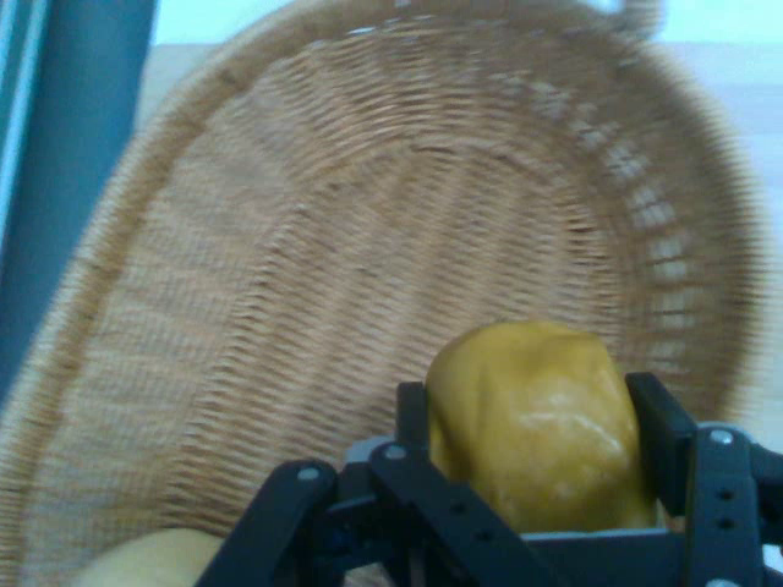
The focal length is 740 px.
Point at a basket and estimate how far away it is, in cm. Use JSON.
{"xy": [382, 177], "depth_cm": 35.5}
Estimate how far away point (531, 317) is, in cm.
33.6
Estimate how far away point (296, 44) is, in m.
0.319
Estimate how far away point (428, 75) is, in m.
0.343
